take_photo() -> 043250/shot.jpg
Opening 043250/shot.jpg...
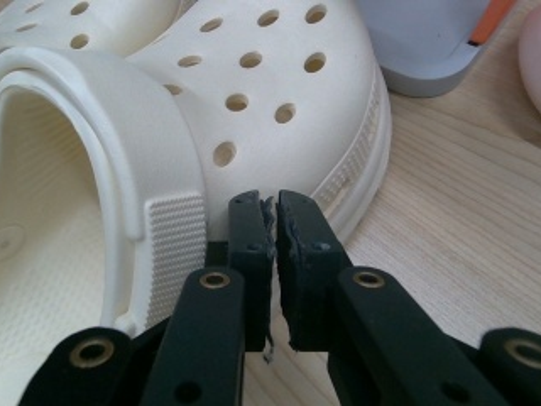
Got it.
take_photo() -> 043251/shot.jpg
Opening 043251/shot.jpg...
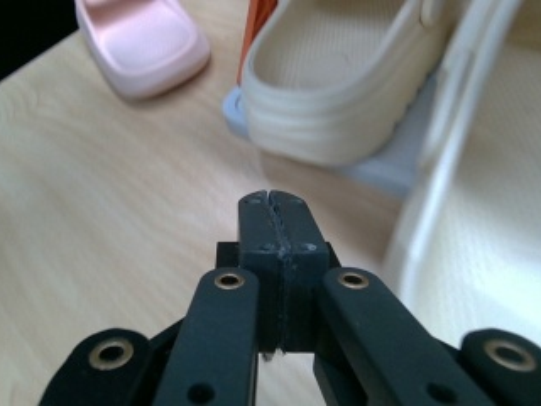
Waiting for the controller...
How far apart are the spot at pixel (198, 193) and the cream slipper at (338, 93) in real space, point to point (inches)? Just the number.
4
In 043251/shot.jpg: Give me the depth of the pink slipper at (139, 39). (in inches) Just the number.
12
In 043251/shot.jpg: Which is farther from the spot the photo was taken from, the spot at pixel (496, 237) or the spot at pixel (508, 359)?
spot at pixel (496, 237)
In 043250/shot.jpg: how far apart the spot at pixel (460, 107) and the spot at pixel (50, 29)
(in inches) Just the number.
8
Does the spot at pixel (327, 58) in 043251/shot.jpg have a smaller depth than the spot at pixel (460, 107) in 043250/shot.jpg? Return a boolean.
False
